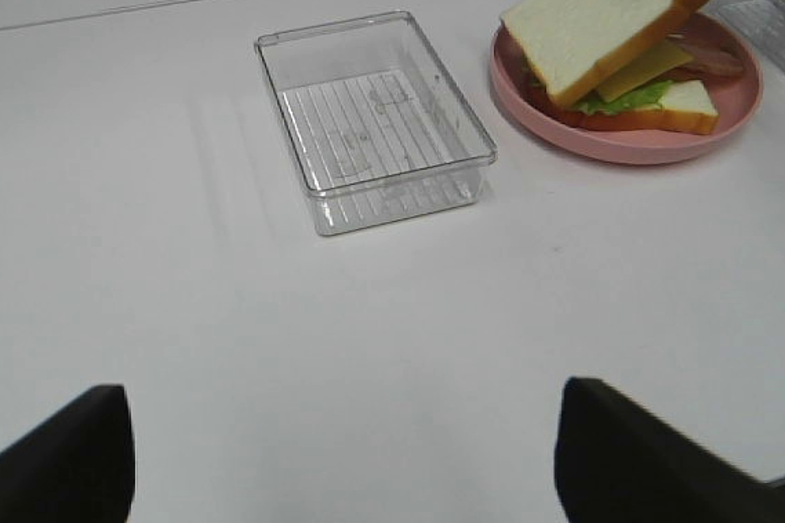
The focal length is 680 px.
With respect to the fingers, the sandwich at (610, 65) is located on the right.
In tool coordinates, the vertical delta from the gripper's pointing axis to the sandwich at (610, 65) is 0.022 meters up.
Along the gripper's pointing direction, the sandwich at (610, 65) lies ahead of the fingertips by 0.394 meters.
